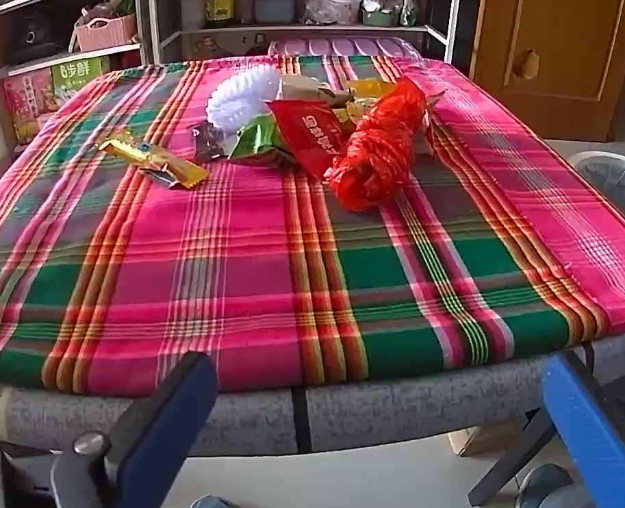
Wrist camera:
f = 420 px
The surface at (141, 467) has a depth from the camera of 0.07 m.
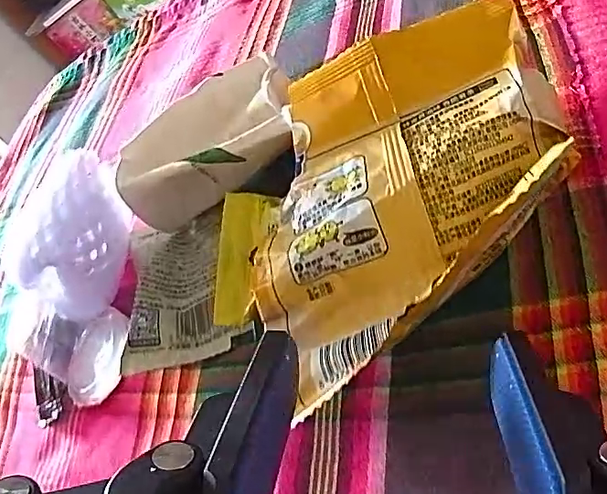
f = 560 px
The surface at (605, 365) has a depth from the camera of 0.12 m.
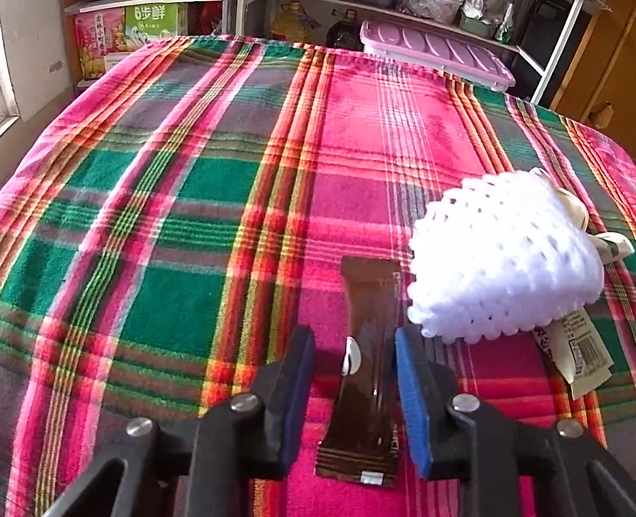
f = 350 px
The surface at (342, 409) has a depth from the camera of 0.11 m.
